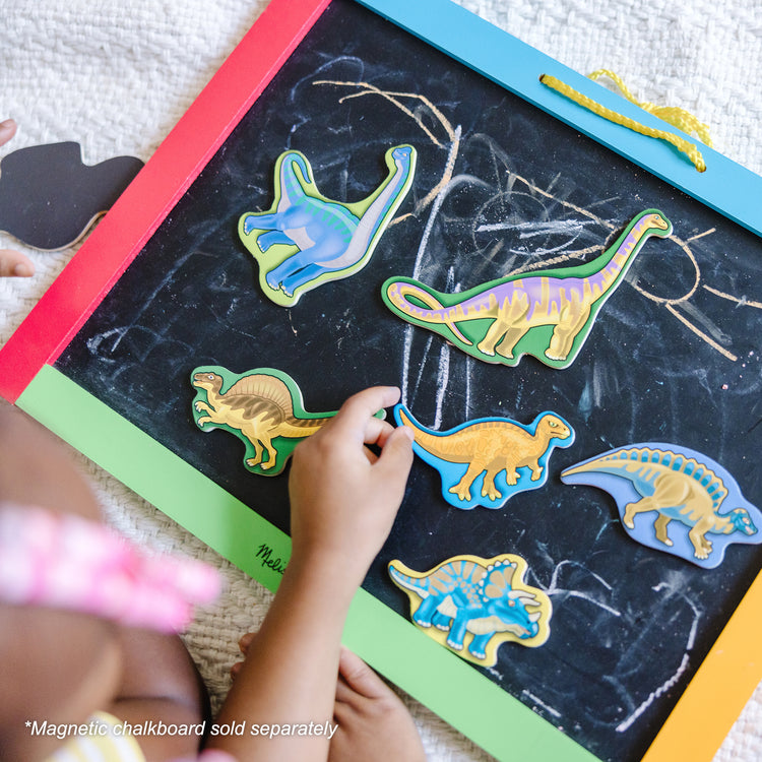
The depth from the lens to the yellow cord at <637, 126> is 55.2 cm.
